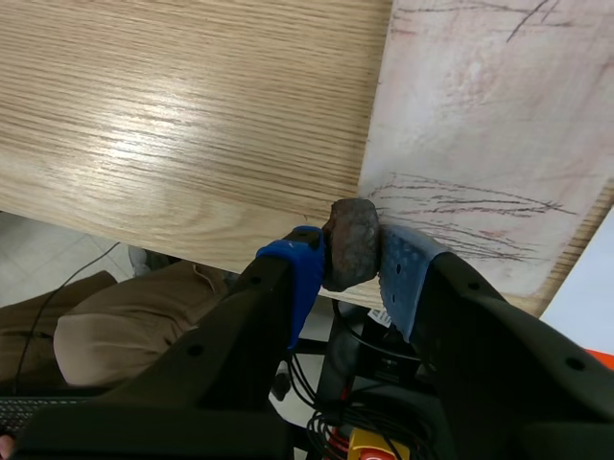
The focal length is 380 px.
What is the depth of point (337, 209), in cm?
14.0
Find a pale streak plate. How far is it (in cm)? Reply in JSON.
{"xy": [480, 115], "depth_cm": 9.8}
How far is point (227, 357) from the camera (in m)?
0.078
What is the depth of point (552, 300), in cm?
13.4
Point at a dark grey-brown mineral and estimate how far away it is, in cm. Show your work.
Pixel: (354, 239)
Edge pixels: (351, 198), (351, 286)
Size in the image = 286 − 198 = 88 px
Physical size ≈ 3.4 cm
Depth = focal length × physical size / size in the image = 380 × 3.4 / 88 = 14.7 cm
